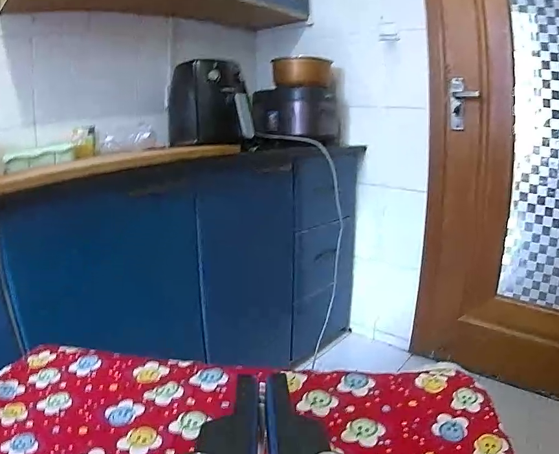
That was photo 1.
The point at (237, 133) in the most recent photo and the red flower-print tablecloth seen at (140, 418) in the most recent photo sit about 988 millimetres from each other.
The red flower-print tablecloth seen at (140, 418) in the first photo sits 340 millimetres from the camera.
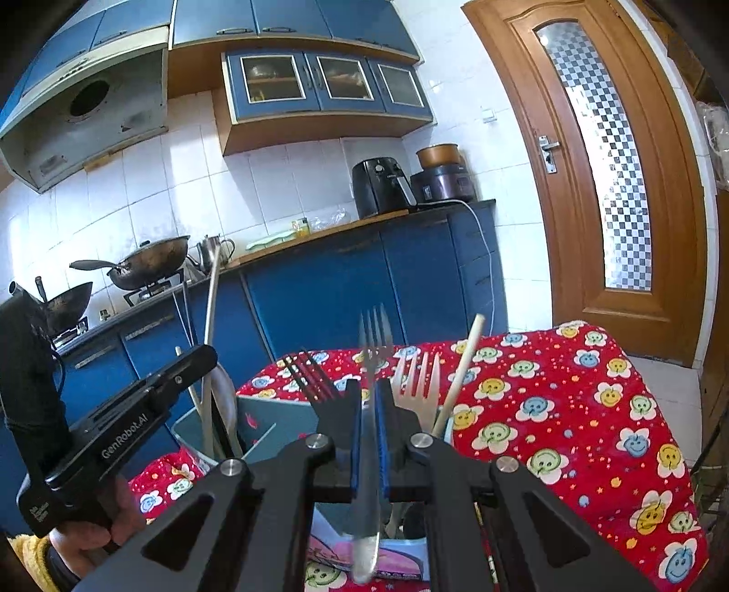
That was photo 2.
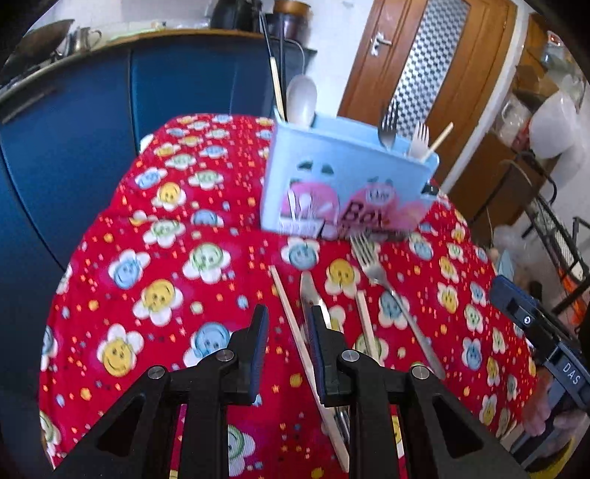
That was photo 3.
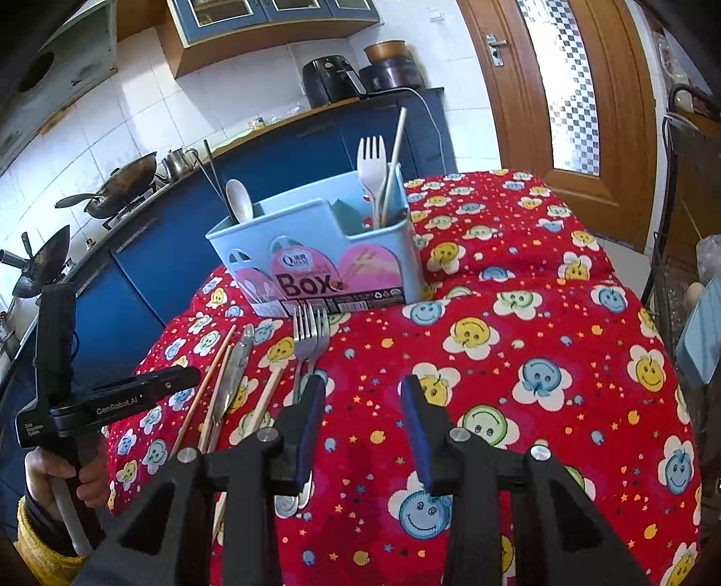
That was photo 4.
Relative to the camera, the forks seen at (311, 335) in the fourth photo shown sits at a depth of 241 millimetres.
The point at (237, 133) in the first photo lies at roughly 1205 millimetres from the camera.
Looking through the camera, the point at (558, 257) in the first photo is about 1078 millimetres away.
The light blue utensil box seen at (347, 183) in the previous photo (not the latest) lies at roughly 192 millimetres from the camera.
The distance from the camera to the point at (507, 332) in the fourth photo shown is 178 millimetres.
